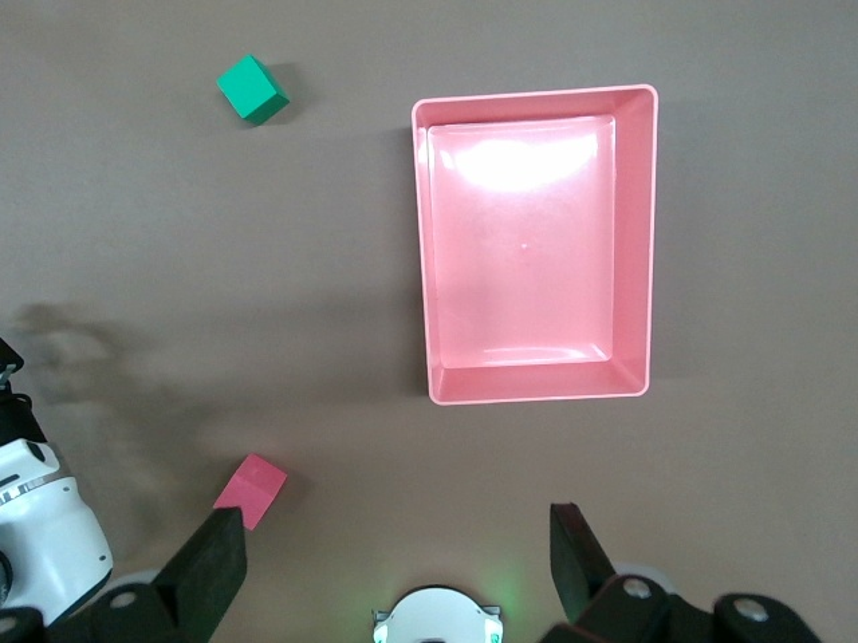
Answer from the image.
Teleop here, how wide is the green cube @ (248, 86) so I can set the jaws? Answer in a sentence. From the image, the width of the green cube @ (248, 86) is estimated at 0.054 m.
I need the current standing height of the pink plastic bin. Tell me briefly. The pink plastic bin stands 0.084 m high.
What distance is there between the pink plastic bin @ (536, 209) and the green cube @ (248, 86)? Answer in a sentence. The distance of the pink plastic bin @ (536, 209) from the green cube @ (248, 86) is about 0.352 m.
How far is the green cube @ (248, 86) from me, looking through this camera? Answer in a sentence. The distance from the camera to the green cube @ (248, 86) comes out to 0.557 m.
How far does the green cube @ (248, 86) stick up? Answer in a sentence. In this pose, the height of the green cube @ (248, 86) is 0.050 m.
